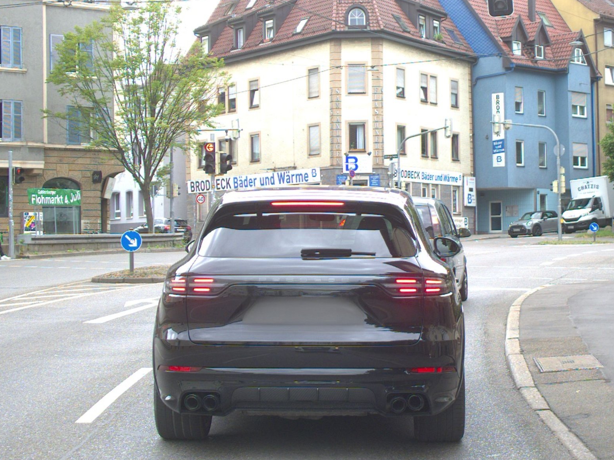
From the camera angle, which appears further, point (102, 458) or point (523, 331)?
point (523, 331)

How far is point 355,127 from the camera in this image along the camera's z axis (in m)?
73.9

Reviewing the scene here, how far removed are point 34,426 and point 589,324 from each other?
25.8ft

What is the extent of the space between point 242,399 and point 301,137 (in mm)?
69904

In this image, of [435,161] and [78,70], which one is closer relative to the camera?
[78,70]

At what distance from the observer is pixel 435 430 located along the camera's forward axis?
8.32 meters

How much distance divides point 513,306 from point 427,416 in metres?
11.9

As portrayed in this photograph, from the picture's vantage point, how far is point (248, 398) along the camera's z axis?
25.5ft

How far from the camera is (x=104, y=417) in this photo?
991 cm

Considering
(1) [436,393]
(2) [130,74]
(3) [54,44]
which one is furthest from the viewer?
(3) [54,44]

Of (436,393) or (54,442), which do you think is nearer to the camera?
(436,393)

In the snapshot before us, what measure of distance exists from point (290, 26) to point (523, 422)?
2771 inches

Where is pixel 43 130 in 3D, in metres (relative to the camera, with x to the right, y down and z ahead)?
(-11.70, -4.41, 60.19)

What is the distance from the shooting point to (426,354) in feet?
25.5

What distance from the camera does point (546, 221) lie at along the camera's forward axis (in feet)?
246

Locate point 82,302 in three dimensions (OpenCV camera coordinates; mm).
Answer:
(-3413, 1100, 20553)

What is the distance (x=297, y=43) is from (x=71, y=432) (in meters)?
68.6

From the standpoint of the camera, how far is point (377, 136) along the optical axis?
243 feet

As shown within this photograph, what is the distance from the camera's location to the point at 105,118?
63.0 m

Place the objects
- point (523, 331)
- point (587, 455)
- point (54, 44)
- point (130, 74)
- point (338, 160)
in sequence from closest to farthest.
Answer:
point (587, 455), point (523, 331), point (130, 74), point (54, 44), point (338, 160)

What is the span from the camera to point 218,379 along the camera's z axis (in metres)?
7.88

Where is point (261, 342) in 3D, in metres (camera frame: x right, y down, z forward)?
(-0.26, 0.65, 7.79)

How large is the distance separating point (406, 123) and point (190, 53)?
23.3m
